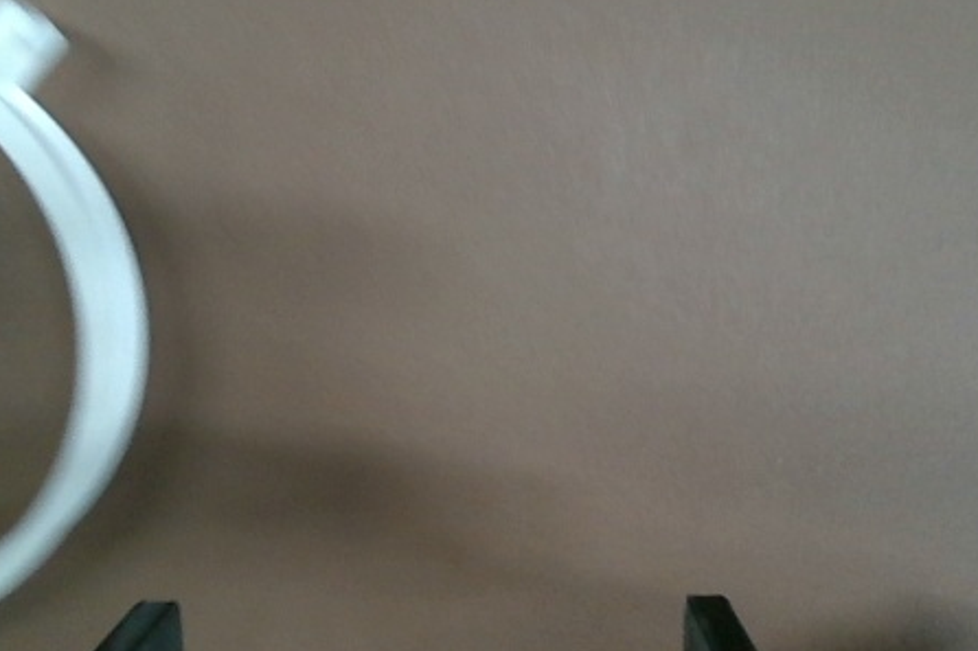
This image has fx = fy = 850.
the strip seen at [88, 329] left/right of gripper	left
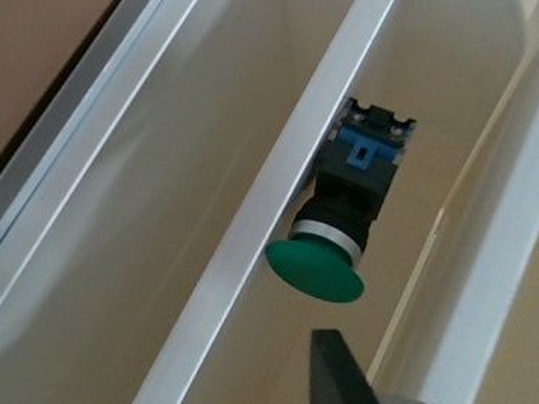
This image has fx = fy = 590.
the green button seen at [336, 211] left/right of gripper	right
